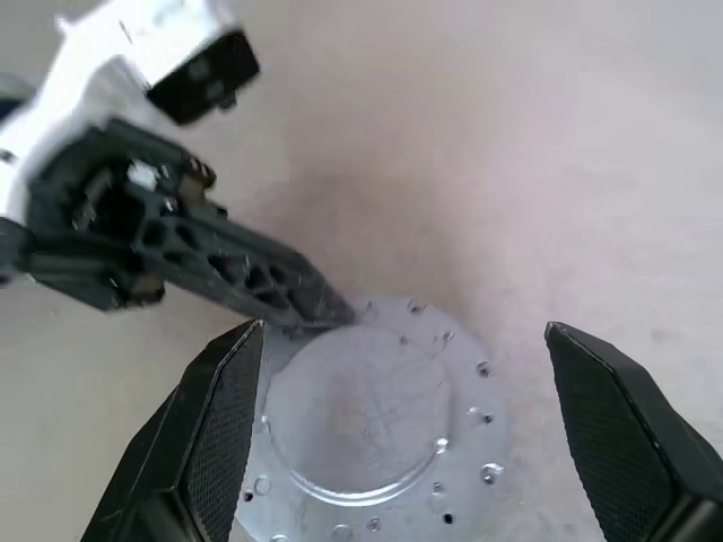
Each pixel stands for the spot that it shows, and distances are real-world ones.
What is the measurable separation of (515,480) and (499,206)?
0.126 meters

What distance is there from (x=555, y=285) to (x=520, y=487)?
0.085 m

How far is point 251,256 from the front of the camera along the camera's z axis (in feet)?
0.447

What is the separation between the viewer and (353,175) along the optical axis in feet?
0.783

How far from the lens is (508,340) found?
0.573 feet

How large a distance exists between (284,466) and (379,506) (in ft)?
0.103

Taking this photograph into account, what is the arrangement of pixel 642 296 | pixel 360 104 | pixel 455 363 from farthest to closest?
pixel 360 104, pixel 642 296, pixel 455 363

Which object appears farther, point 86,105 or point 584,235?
point 584,235

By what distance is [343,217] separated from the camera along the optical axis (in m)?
0.221

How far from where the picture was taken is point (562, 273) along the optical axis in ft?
0.629

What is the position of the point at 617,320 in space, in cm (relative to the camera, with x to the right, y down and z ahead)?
(10.4, 2.1, 17.6)

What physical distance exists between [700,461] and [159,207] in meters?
0.137

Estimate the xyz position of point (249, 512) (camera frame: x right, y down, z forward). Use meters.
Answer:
(-0.033, 0.075, 0.135)

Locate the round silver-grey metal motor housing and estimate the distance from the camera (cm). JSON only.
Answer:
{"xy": [367, 434], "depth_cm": 14.0}

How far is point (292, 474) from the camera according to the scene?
0.450ft

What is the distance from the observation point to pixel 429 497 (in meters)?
0.131

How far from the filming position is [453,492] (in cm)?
13.1

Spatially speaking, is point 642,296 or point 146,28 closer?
point 146,28
